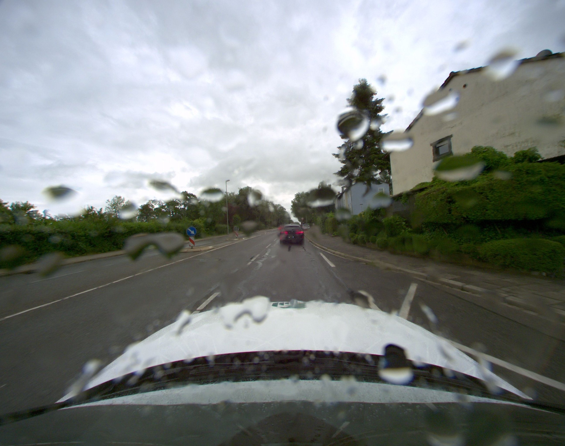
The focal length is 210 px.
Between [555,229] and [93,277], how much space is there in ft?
47.2

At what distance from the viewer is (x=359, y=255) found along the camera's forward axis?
353 inches

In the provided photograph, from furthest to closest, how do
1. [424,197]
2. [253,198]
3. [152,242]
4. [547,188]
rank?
[253,198], [152,242], [424,197], [547,188]

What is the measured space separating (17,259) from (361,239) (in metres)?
17.8

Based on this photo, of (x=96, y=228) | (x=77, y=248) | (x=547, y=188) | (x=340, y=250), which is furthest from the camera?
(x=96, y=228)

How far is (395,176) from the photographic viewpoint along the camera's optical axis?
51.8 feet

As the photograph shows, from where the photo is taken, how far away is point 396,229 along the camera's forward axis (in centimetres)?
962

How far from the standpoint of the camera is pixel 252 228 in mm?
68781

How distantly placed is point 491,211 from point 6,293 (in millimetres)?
13142

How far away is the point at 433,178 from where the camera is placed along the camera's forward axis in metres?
9.00

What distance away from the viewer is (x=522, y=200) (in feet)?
18.3

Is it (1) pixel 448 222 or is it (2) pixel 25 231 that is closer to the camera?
(1) pixel 448 222

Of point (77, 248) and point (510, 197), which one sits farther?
point (77, 248)

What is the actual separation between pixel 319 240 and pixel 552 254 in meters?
12.5

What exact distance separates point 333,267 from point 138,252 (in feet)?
50.1

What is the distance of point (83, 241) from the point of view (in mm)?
13972

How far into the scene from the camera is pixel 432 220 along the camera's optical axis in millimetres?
7444

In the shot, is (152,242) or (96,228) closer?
(96,228)

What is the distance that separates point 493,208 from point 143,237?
23.3 m

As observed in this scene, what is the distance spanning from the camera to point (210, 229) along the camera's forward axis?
35994mm

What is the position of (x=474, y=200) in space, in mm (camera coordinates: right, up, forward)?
(5580, 618, 6274)

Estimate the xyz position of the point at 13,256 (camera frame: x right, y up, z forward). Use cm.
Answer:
(-1337, -167, 1036)

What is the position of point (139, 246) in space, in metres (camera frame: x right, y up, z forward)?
(-13.09, -2.17, 18.84)
